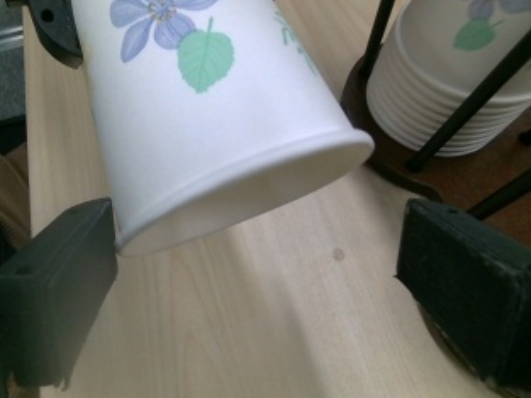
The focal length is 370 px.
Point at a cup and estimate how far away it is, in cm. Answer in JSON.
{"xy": [206, 110], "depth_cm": 6.8}
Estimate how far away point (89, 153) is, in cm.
21.4
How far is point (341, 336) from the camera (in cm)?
16.7
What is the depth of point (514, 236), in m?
0.172
